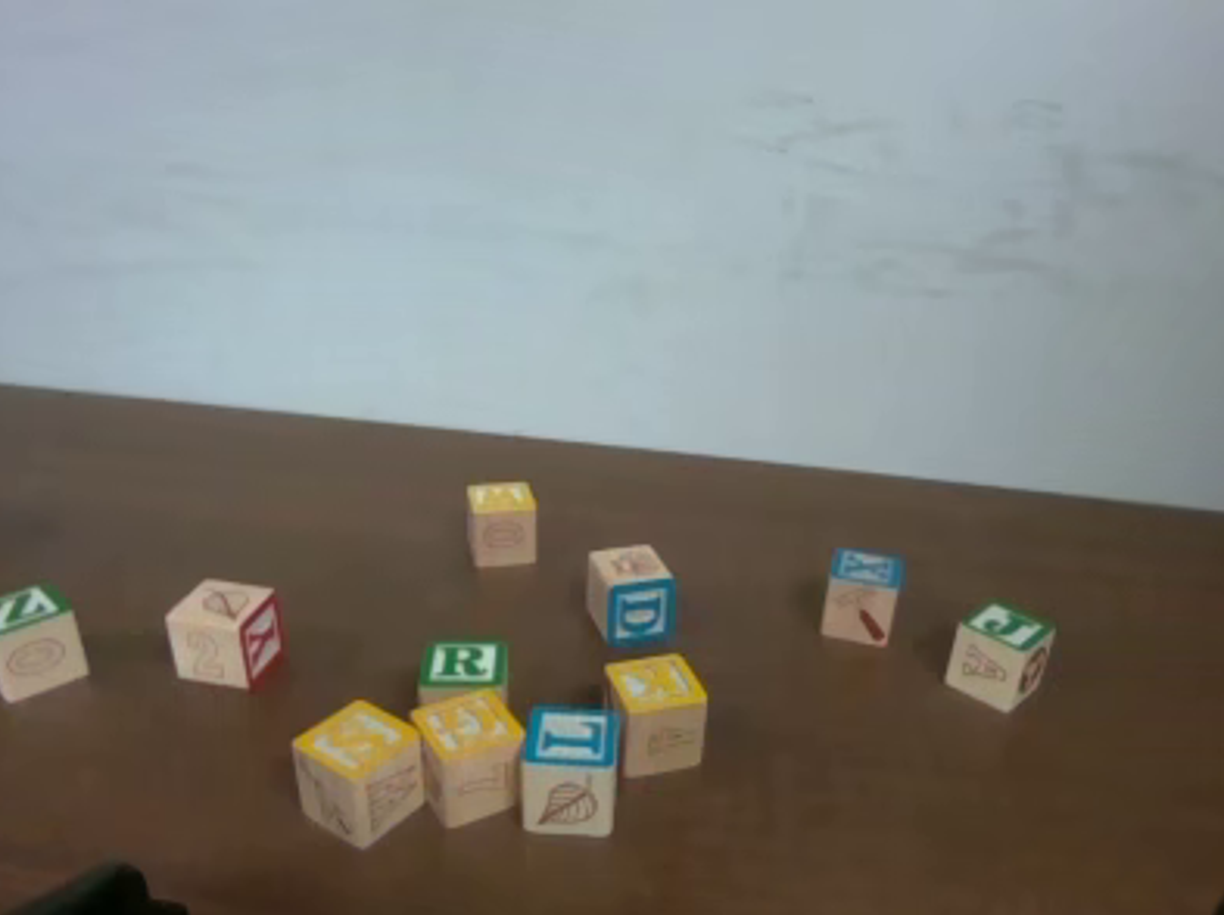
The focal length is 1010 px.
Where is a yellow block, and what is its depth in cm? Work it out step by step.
Position in the image: (652, 683)
Edges: (614, 690), (697, 677)
Apparent span = √((697 − 614)² + (690 − 677)²) = 84 px
Actual span ≈ 3.1 cm
Distance = focal length × actual span ÷ apparent span = 1010 × 3.1 ÷ 84 = 37.3 cm
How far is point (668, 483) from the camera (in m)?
0.596
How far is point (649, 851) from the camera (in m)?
0.337
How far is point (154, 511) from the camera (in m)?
0.528
